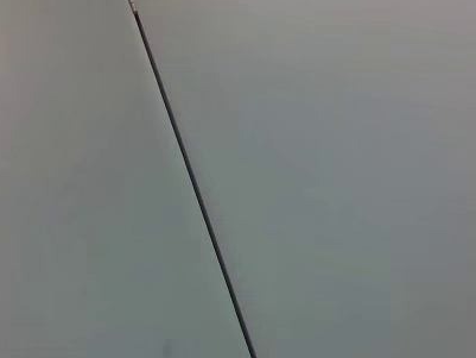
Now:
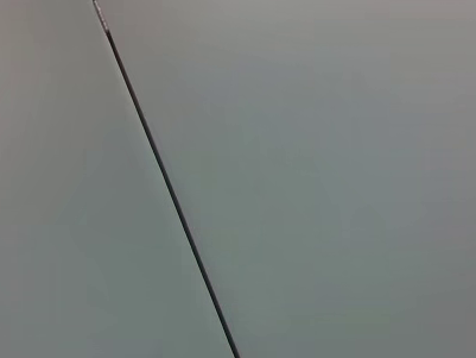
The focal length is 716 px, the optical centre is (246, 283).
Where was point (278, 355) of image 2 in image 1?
[291, 348]
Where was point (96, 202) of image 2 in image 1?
[117, 186]
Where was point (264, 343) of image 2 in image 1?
[278, 336]
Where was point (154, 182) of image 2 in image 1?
[176, 169]
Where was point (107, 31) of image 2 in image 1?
[135, 12]
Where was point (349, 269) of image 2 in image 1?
[366, 268]
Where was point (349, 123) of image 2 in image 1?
[373, 123]
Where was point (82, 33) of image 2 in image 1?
[111, 17]
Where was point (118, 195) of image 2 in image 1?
[139, 180]
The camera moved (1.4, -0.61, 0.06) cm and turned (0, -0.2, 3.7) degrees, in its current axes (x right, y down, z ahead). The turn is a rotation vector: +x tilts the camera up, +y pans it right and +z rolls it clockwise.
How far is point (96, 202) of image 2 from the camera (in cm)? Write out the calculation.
Same point in image 1: (117, 186)
Lens distortion: small
Without the rotation = (117, 186) rotated by (0, 0.2, -3.7) degrees = (114, 195)
Parallax in x = 114 − 96 = 18 px
Pixels from centre = 114 − 246 = -132 px
Depth = (focal length × move right − pixels from centre × move ahead) / parallax = (716 × 1.4 − (-132) × 0.06) / 18 = (1002.4 − (-7.92)) / 18 = 1010.32 / 18 = 56.1 cm
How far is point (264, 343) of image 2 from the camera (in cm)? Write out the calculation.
Same point in image 1: (278, 336)
Lens distortion: small
Without the rotation = (278, 336) rotated by (0, 0.2, -3.7) degrees = (284, 334)
Parallax in x = 284 − 264 = 20 px
Pixels from centre = 284 − 246 = 38 px
Depth = (focal length × move right − pixels from centre × move ahead) / parallax = (716 × 1.4 − 38 × 0.06) / 20 = (1002.4 − 2.28) / 20 = 1000.12 / 20 = 50.0 cm
